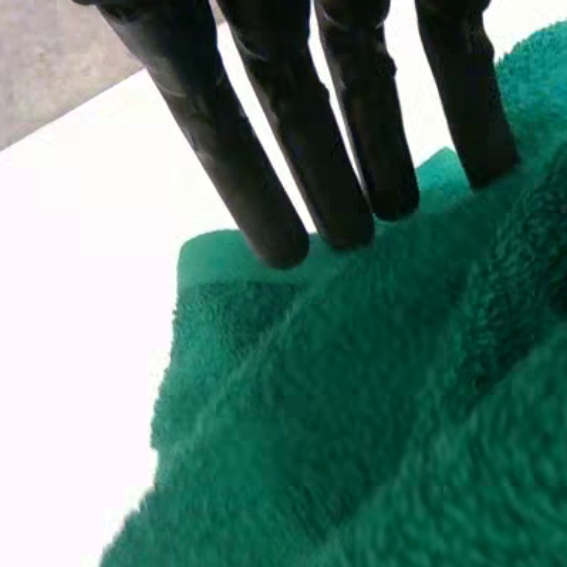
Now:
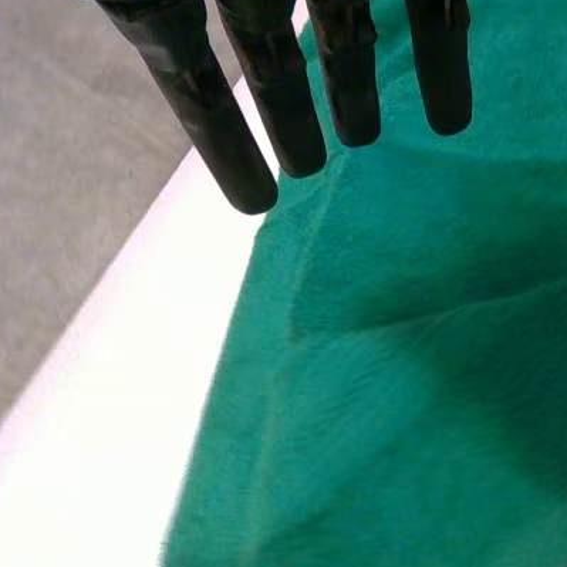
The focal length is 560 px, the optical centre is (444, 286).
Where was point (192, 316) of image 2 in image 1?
[172, 183]
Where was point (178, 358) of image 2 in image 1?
[137, 223]
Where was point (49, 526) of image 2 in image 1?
out of view
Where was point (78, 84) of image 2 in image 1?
out of view
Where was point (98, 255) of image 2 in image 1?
[75, 86]
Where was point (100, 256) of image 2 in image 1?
[76, 89]
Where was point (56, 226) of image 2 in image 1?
[38, 31]
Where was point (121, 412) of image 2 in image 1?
[36, 262]
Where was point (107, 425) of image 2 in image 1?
[10, 270]
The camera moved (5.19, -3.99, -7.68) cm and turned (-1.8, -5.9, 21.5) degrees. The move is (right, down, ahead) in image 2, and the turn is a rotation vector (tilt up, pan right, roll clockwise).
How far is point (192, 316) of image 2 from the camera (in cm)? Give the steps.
In image 1: (172, 183)
Lens distortion: small
Corrected for the turn = (172, 183) rotated by (1.8, 5.9, -21.5) degrees = (217, 262)
Disparity in y = 262 - 316 = -54 px
Pixels from centre = 262 - 286 = -24 px
Depth = (focal length × move down - pixels from centre × move ahead) / disparity = (560 × (-3.99) - (-24) × (-7.68)) / (-54) = (-2234.4 - 184.32) / (-54) = -2418.72 / (-54) = 44.8 cm
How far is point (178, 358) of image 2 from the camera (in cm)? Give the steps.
In image 1: (137, 223)
Lens distortion: small
Corrected for the turn = (137, 223) rotated by (1.8, 5.9, -21.5) degrees = (202, 310)
Disparity in y = 310 - 358 = -48 px
Pixels from centre = 310 - 286 = 24 px
Depth = (focal length × move down - pixels from centre × move ahead) / disparity = (560 × (-3.99) - 24 × (-7.68)) / (-48) = (-2234.4 - (-184.32)) / (-48) = -2050.08 / (-48) = 42.7 cm
